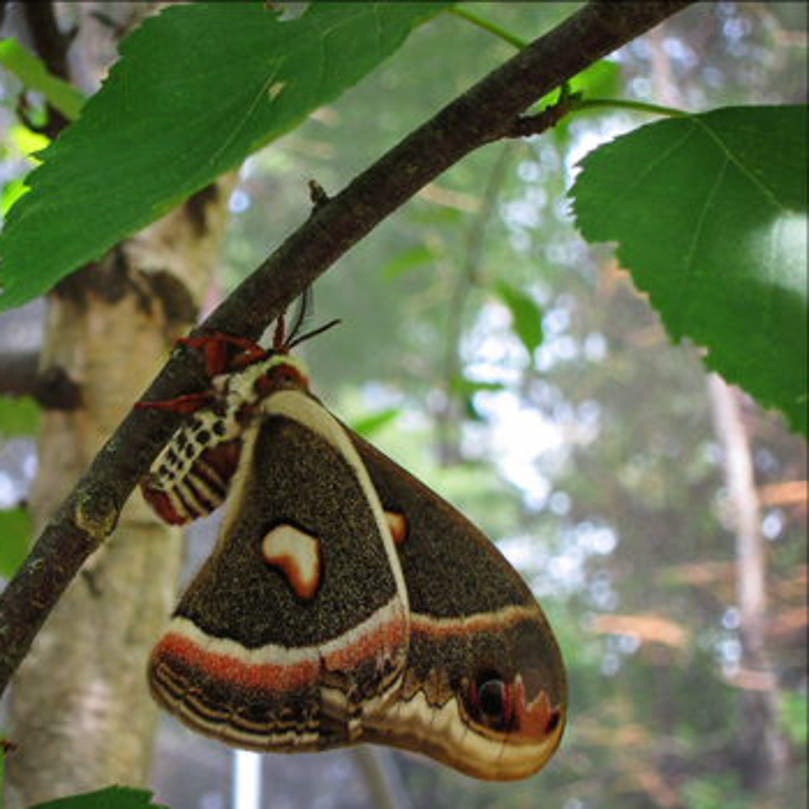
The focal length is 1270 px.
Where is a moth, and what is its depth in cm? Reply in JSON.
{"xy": [338, 590], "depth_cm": 20.4}
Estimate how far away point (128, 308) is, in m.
0.289
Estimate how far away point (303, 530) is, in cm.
20.7
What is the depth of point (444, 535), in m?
0.210
